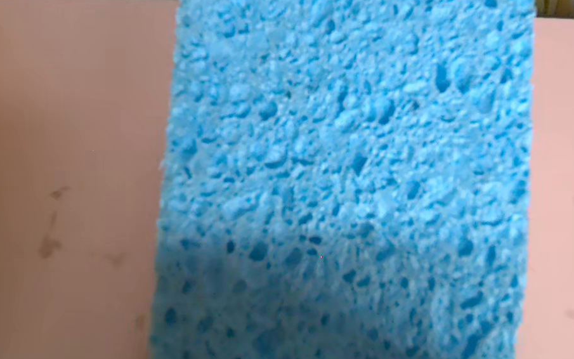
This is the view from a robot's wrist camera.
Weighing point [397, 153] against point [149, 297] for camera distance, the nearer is point [397, 153].
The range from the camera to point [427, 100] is 0.08 m.
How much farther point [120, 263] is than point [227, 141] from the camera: 0.04 m.
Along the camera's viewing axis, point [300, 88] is 0.08 m out.
